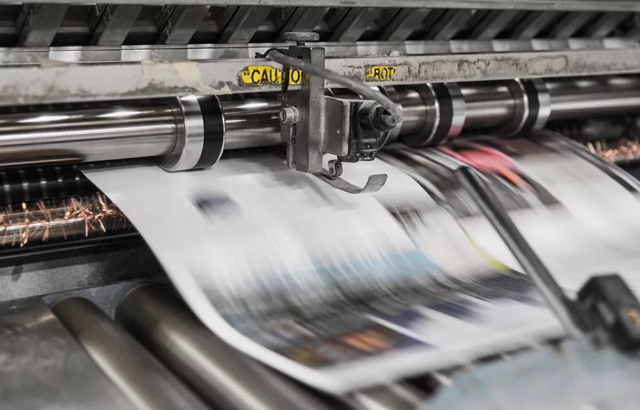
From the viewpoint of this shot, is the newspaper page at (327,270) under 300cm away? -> Yep
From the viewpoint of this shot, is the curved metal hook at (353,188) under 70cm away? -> Nope
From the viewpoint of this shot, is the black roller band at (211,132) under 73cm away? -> Nope
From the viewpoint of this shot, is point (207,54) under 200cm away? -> Yep
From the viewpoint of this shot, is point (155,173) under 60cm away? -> Nope
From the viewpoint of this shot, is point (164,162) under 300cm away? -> Yep
